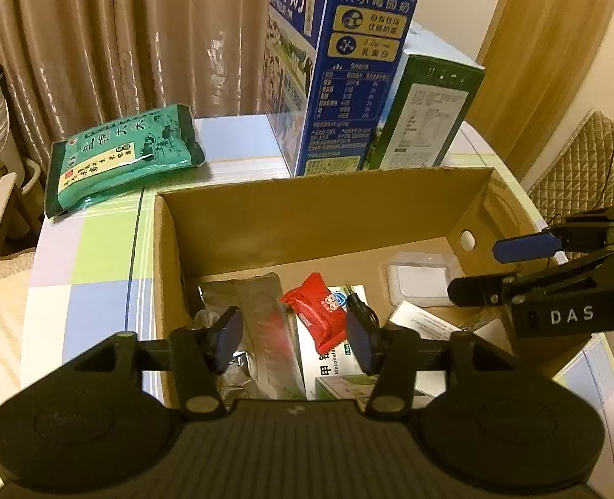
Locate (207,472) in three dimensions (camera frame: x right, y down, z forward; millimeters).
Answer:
(-16, 38, 42)

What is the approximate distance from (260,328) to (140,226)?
0.20 meters

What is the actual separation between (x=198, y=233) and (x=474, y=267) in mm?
313

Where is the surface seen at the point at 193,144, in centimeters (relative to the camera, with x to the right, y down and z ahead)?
(-14.4, -13.3, 36.8)

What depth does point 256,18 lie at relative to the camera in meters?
0.95

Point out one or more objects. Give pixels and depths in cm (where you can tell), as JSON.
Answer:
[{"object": "red packet", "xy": [320, 310], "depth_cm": 26.5}, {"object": "foil pouch", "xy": [256, 318], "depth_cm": 25.2}, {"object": "clear case", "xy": [420, 278]}, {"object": "green bag", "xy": [124, 156], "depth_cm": 32.4}, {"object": "leaflet", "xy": [422, 324]}, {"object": "black cable", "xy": [362, 305]}]

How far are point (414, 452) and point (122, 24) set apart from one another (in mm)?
1276

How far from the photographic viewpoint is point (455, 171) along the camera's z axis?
0.911 ft

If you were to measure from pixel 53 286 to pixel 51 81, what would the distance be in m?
1.16

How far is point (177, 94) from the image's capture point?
1118 millimetres

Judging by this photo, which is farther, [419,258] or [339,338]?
[419,258]

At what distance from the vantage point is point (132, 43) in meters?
0.84

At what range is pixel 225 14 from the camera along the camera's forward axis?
908mm

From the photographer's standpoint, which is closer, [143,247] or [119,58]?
[143,247]

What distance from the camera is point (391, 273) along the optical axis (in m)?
0.35

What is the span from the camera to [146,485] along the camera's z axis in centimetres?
3.6

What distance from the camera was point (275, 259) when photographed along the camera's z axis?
1.054 ft

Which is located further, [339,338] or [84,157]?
[84,157]
